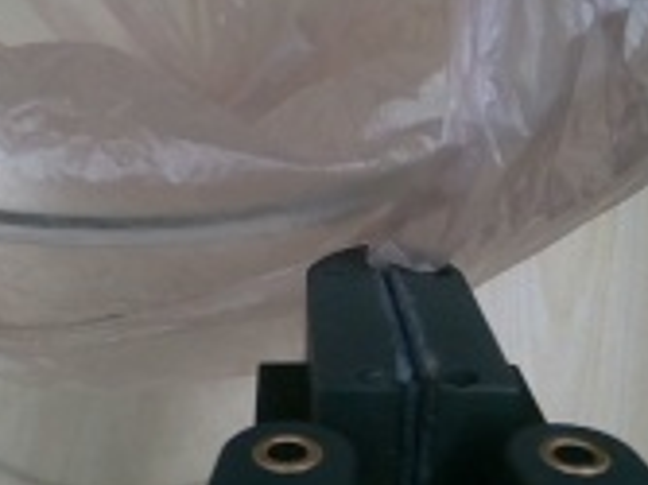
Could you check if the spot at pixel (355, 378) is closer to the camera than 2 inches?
Nope
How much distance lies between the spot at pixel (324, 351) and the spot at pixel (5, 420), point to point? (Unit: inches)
Estimated: 7 inches.
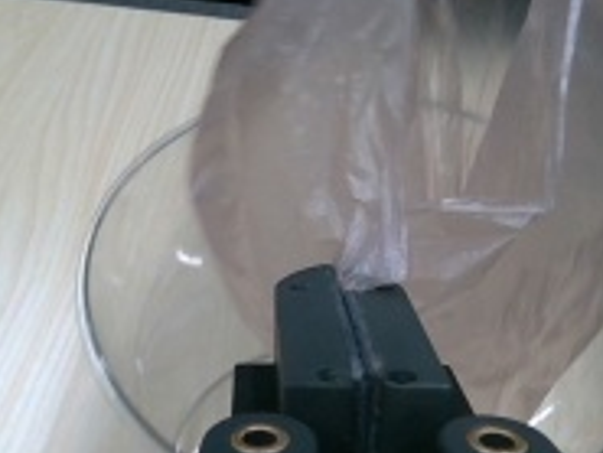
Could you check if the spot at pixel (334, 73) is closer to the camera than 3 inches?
Nope
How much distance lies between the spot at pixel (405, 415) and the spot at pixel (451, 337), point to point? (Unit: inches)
Estimated: 3 inches.
